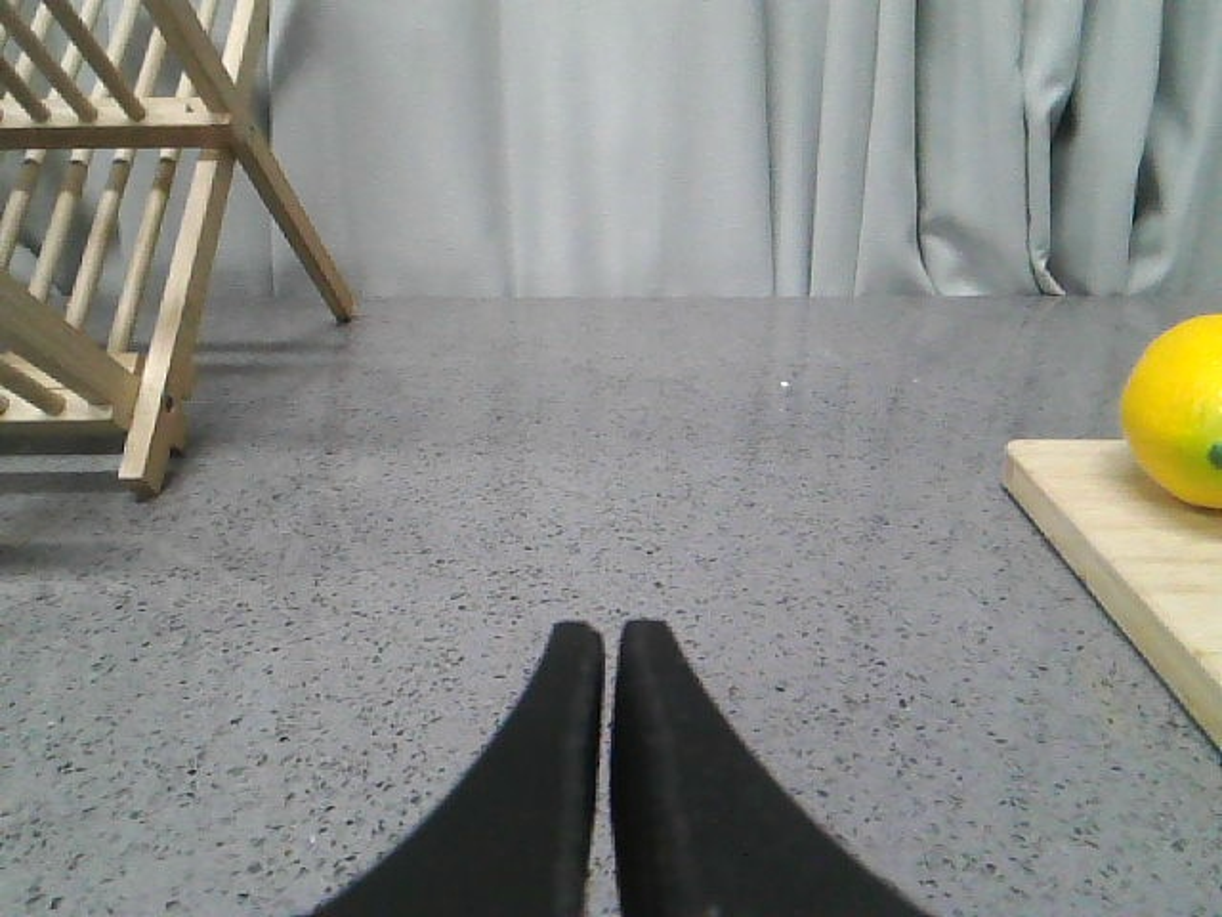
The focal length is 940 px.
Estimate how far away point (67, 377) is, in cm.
35.2
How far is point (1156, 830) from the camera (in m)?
0.22
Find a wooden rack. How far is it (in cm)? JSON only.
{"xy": [73, 377], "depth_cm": 35.4}
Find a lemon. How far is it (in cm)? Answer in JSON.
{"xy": [1173, 390], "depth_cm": 30.8}
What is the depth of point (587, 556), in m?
0.34
